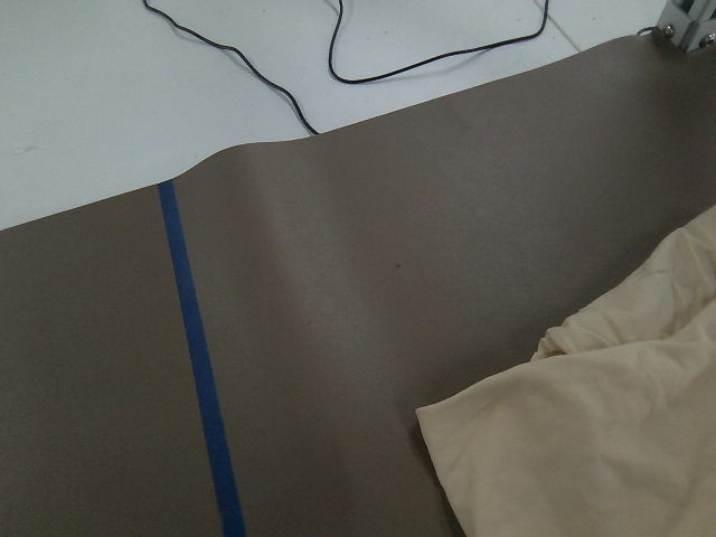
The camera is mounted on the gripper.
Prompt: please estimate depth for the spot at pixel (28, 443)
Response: 10 inches

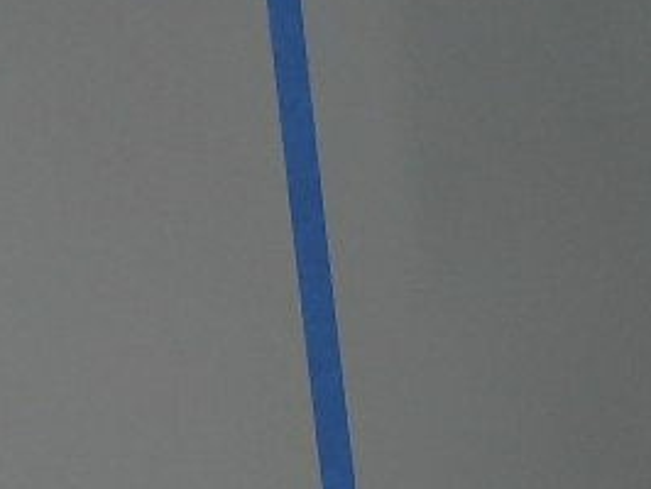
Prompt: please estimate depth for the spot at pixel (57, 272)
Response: 13 inches

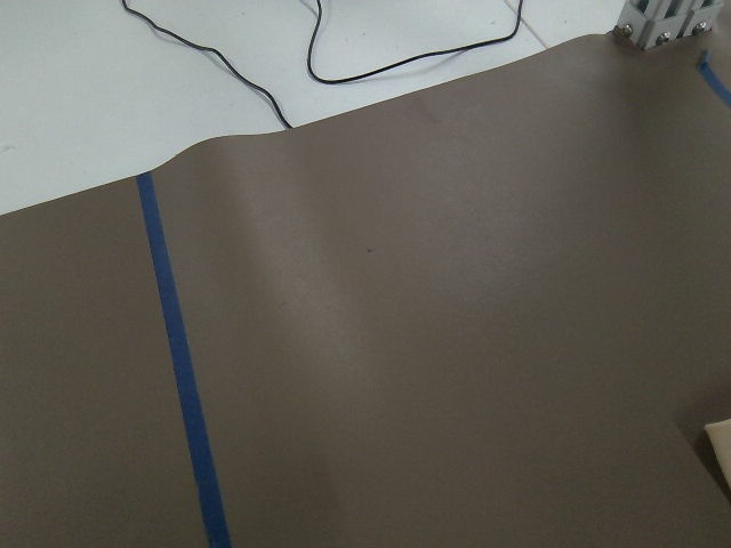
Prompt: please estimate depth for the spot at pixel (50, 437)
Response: 11 inches

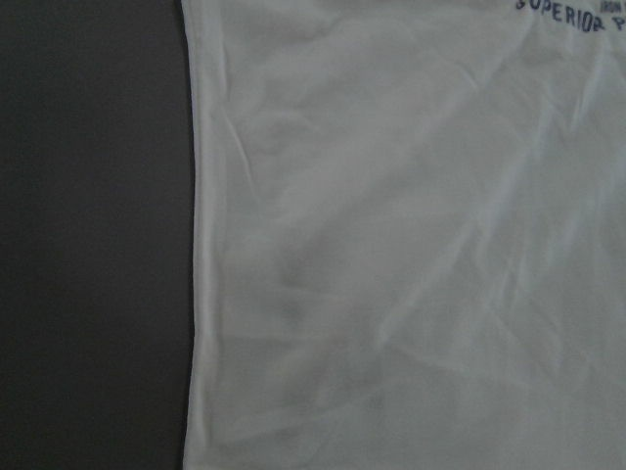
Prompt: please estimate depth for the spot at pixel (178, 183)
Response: 7 inches

